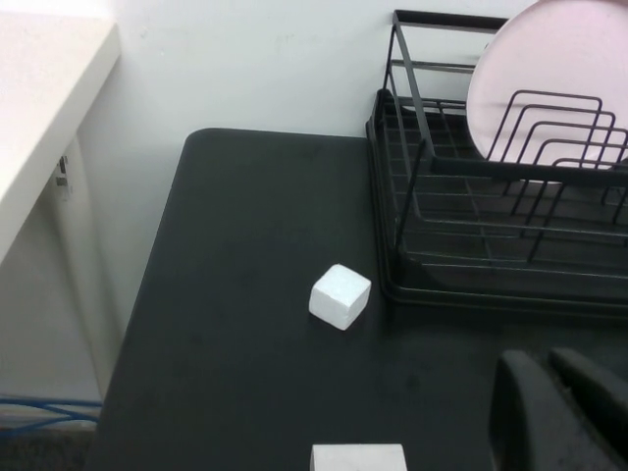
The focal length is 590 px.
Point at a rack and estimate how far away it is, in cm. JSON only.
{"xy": [500, 231], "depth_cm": 58.5}
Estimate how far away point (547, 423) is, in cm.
8.3
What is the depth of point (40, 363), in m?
0.979
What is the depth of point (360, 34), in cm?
64.8
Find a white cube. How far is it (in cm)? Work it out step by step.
Location: (339, 298)
Opposite edges: (325, 321), (353, 271)
Apparent size = √((353 - 325)² + (321 - 271)²) = 57 px
Actual size ≈ 4.8 cm
Distance = focal length · actual size / apparent size = 590 · 4.8 / 57 = 49.7 cm
